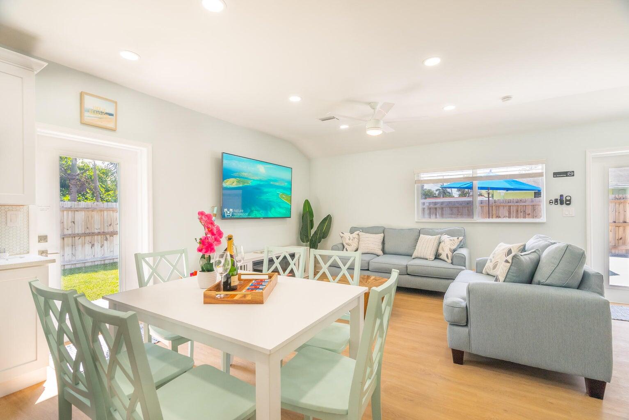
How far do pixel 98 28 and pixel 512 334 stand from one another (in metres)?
3.59

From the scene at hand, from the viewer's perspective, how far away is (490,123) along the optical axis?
4172mm

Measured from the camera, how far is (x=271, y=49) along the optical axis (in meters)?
2.30

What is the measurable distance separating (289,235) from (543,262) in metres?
3.95

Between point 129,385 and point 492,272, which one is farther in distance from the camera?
point 492,272

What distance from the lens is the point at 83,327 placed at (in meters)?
1.06

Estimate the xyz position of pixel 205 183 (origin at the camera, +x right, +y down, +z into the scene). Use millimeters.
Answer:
(-1422, -352, 3879)

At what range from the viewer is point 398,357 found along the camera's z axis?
2467mm

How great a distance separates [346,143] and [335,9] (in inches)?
139

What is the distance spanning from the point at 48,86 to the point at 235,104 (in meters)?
1.67

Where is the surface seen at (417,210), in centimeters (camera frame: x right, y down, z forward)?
(180, 0, 516)

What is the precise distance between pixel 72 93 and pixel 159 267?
1866 mm

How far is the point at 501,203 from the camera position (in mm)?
4543

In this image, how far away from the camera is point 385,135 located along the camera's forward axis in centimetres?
488

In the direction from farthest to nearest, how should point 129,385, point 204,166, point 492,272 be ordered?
point 204,166
point 492,272
point 129,385

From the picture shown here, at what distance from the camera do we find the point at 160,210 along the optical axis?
3.33 meters

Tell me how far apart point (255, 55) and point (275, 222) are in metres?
3.14

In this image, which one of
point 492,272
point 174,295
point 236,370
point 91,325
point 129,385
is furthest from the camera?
point 492,272

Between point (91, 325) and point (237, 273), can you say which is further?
point (237, 273)

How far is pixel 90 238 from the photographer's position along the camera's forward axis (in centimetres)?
285

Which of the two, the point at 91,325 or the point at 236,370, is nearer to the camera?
the point at 91,325

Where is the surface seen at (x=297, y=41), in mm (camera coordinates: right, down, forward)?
(-125, -1251, 2197)

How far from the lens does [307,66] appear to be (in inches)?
102
